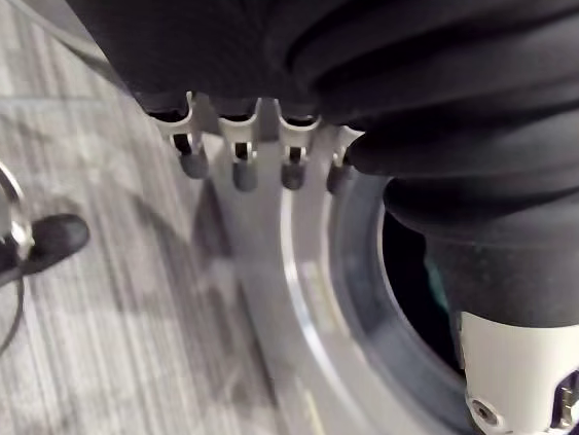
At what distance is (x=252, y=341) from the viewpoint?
0.597 m

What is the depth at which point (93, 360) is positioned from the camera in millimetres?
461

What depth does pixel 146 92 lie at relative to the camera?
0.328 feet

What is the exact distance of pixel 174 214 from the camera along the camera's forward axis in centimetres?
57.7

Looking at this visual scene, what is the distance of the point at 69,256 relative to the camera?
1.576 feet

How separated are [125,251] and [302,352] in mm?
341

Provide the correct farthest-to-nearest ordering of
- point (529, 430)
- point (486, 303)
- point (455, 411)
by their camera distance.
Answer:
point (455, 411), point (529, 430), point (486, 303)

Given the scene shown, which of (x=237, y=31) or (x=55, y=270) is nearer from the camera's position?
(x=237, y=31)

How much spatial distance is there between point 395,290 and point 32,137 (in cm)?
58.8

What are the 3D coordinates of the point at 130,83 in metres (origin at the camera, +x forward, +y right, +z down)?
(0.096, -0.048, -0.040)

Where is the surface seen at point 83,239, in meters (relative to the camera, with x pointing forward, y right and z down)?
(0.494, -0.333, 0.035)

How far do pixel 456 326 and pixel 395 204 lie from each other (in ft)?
0.123

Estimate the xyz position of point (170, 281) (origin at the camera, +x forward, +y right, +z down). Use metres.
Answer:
(0.545, -0.214, 0.115)

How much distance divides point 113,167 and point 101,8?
0.545m

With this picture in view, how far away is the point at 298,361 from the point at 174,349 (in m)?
0.218

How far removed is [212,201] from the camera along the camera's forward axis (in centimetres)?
62.1

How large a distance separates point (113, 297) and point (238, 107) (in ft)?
1.594

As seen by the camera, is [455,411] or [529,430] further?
[455,411]

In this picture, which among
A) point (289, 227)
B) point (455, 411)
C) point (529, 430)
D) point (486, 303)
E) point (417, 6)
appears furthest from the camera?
point (289, 227)

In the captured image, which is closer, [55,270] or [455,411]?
[455,411]

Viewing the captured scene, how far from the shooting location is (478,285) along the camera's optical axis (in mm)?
65

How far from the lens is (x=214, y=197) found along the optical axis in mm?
624

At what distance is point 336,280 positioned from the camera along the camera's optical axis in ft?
1.288
